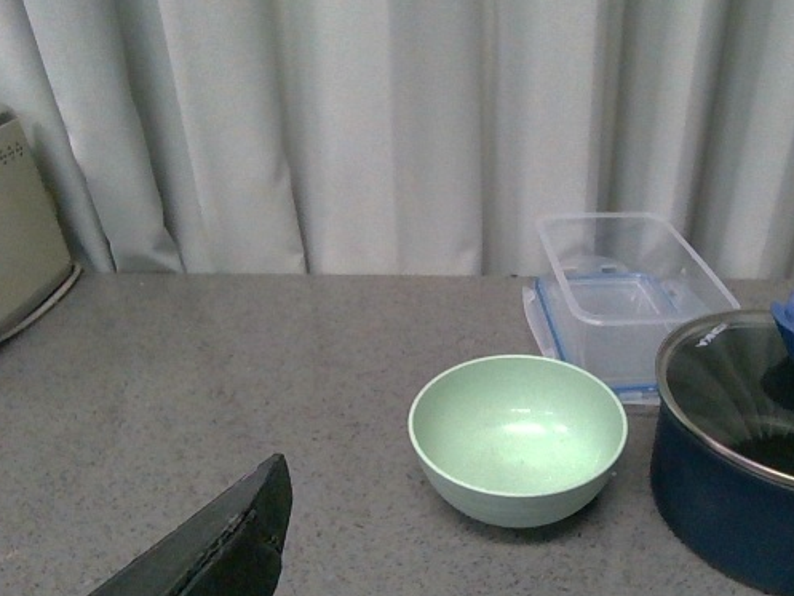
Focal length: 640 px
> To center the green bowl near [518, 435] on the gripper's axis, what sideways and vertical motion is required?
Right: 12 mm and down: 226 mm.
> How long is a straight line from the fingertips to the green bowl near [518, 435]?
361 mm.
